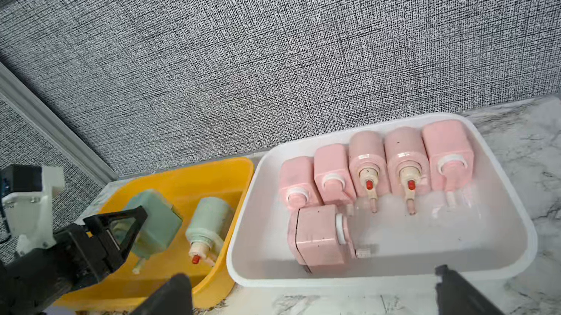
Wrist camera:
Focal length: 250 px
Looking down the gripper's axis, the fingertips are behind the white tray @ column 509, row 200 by 6.4 in.
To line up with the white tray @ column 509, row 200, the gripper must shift right.
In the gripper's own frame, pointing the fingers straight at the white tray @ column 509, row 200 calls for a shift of 8.4 in right and 3.4 in down.
